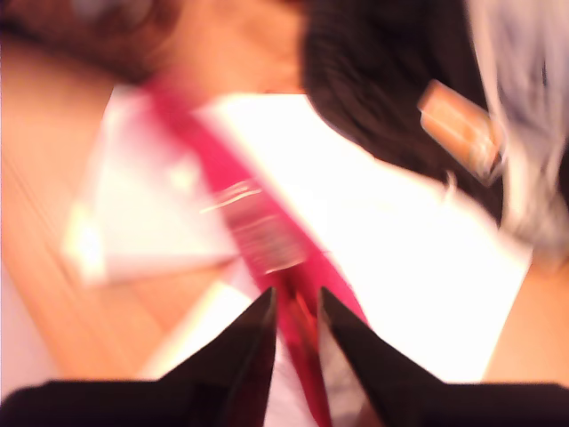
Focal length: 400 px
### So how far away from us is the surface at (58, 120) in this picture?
About 0.455m.

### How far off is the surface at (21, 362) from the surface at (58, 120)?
Roughly 0.262m in a straight line.

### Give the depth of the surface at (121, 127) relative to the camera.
0.451m from the camera.

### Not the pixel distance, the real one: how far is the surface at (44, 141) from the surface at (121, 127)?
Looks like 0.082m.

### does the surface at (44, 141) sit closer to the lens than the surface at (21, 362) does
No.

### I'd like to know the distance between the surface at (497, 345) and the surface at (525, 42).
0.263m or so.

